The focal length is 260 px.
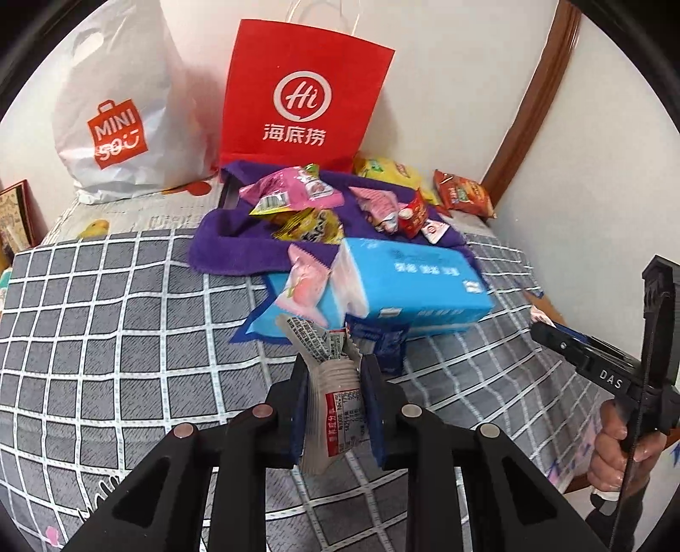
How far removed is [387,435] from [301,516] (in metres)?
0.122

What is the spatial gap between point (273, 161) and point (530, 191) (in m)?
0.651

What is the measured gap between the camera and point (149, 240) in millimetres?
232

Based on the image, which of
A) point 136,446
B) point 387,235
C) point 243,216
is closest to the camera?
point 136,446

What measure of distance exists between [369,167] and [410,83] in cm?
22.7

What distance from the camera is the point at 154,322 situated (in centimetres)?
18.7

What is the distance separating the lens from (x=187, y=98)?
0.247 meters

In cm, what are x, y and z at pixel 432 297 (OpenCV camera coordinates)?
(8.5, 0.2, 22.0)

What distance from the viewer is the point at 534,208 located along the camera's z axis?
20.53 inches

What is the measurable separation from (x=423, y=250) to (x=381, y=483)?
0.221m

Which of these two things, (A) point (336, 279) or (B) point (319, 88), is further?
(B) point (319, 88)

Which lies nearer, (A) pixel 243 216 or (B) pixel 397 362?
(B) pixel 397 362

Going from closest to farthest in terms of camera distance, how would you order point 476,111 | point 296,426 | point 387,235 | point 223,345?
point 296,426
point 223,345
point 387,235
point 476,111

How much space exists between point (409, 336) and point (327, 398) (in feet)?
0.562

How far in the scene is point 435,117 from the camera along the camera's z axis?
465mm

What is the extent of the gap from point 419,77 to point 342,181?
307 millimetres

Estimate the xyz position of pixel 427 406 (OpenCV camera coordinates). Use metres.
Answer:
(0.081, 0.099, 0.206)

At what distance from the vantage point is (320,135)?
354mm

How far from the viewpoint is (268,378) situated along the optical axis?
0.189 metres

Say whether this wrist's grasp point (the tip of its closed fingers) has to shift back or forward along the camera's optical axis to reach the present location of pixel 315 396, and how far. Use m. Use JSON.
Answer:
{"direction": "back", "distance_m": 0.031}

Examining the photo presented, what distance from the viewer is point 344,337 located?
0.411ft

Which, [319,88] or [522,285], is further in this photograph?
[522,285]

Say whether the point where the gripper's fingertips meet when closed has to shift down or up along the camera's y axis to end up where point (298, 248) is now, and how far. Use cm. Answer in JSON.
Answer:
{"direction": "up", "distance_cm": 7.9}

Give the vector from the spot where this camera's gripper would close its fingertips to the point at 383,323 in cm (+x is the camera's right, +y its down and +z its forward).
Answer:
(3.8, -1.2, 7.2)

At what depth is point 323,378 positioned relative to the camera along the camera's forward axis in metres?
0.102

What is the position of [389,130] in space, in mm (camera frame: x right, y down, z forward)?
(118, -356, 479)

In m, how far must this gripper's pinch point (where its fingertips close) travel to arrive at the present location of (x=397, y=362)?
0.099
